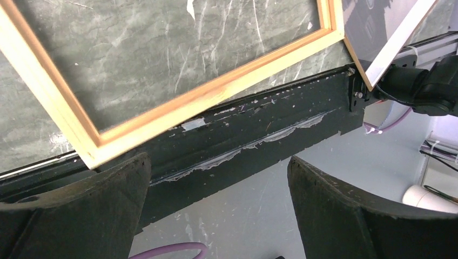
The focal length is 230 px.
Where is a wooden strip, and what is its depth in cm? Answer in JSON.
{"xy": [21, 48], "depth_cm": 18.6}
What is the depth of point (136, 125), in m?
0.252
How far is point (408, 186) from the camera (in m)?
0.703
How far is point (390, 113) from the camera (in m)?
0.509
